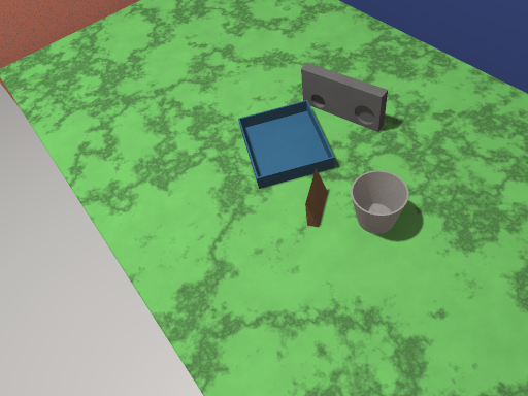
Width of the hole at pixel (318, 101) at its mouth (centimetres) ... 3 cm
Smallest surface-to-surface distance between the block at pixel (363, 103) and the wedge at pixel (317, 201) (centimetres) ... 18 cm
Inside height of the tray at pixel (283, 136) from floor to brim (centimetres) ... 3 cm
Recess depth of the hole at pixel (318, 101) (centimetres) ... 1 cm
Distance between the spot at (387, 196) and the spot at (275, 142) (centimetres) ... 26 cm
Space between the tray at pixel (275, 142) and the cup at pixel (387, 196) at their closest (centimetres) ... 10 cm
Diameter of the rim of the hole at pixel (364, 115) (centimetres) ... 5 cm
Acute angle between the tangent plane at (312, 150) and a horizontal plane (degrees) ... 0 deg
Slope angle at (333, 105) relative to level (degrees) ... 90 deg
